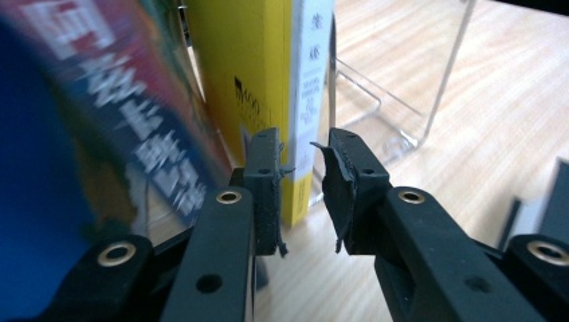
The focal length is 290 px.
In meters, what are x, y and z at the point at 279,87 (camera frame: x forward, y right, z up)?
(0.113, -0.002, 0.029)

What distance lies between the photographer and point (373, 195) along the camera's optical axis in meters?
0.08

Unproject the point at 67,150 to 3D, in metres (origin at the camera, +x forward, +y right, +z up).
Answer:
(0.125, -0.093, 0.004)

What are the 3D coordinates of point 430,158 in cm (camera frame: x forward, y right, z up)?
(20.1, 10.1, 0.2)

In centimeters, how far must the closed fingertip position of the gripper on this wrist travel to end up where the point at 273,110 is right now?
3.2

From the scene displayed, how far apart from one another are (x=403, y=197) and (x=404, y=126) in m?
0.17

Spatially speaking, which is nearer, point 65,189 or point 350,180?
point 350,180

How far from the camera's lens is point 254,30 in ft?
0.35

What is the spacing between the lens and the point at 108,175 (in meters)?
0.15

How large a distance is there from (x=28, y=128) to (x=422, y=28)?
1.158 ft

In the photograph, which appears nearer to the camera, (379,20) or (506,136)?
(506,136)

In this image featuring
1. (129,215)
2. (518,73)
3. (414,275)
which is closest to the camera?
(414,275)

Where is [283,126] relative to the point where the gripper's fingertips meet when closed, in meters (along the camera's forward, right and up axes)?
(0.008, -0.010, 0.022)

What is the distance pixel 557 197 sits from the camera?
0.424 ft

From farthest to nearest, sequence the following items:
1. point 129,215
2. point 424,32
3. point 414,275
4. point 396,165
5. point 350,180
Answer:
point 424,32 → point 396,165 → point 129,215 → point 350,180 → point 414,275

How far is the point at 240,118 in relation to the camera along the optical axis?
0.16 m

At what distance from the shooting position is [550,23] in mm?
299

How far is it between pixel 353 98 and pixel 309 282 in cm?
16.0

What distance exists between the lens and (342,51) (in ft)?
1.00

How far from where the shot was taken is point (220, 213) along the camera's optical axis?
2.70 inches

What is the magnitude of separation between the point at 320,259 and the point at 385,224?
9.6 centimetres

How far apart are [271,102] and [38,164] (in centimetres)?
8.8

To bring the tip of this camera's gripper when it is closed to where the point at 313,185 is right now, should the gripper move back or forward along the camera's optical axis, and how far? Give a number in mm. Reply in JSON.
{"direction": "forward", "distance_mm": 81}

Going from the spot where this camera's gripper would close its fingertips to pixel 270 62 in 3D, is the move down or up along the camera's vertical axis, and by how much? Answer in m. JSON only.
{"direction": "up", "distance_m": 0.044}

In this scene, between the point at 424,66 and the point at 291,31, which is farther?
the point at 424,66

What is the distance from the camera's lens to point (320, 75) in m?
0.11

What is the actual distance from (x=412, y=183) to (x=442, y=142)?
0.152 feet
